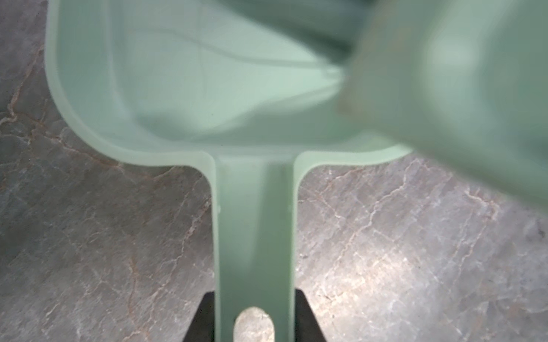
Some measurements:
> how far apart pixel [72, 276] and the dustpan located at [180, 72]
roughly 0.124 m
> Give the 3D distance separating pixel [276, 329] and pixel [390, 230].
It's about 0.102 m.
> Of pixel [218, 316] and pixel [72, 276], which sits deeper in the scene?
It's pixel [72, 276].
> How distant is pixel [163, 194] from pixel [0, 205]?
That's roughly 0.094 m.
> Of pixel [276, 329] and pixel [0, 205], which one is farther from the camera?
Pixel [0, 205] is more distant.
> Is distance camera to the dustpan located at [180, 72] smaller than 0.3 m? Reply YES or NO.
YES.
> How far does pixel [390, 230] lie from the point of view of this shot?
Pixel [390, 230] sits about 0.152 m away.
